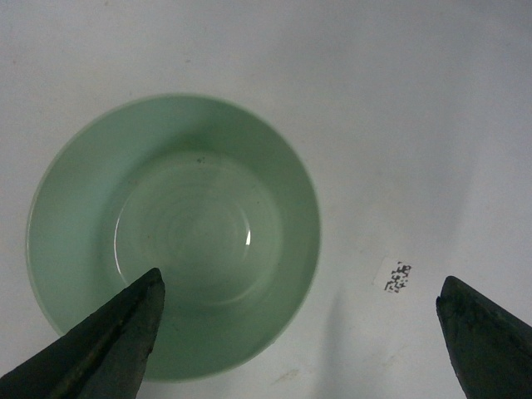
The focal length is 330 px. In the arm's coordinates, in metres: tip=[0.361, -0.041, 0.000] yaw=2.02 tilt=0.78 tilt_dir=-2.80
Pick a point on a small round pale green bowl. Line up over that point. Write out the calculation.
Small round pale green bowl: at (174, 238)
Going straight down, the gripper lands at: (276, 284)
Gap right in the image ≈ -0.054 m
Gap up in the image ≈ 0.023 m
Image right, in the arm's axes = (cos(yaw), sin(yaw)) = (cos(2.02), sin(2.02)) = (-0.434, 0.901)
Image up, in the arm's axes = (-sin(yaw), cos(yaw)) = (-0.901, -0.434)
Move = gap right × image right + gap up × image up = -0.054 × (-0.434, 0.901) + 0.023 × (-0.901, -0.434) = (0.003, -0.059) m
Goal = tip + move = (0.361, -0.041) + (0.003, -0.059) = (0.364, -0.100) m
Distance to move = √(0.003² + (-0.059)²) = 0.059 m
Lined up before the move (within 0.02 m)? 0.059 ≥ 0.02, so no
